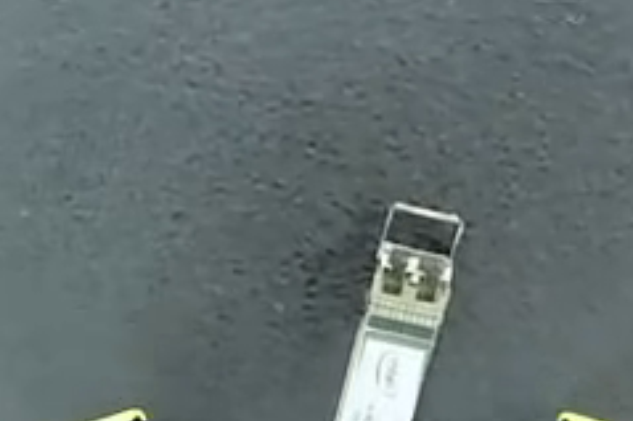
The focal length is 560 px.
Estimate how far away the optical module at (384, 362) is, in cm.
11.1
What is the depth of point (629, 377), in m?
0.111
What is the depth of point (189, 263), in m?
0.110
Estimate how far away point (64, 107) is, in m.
0.108
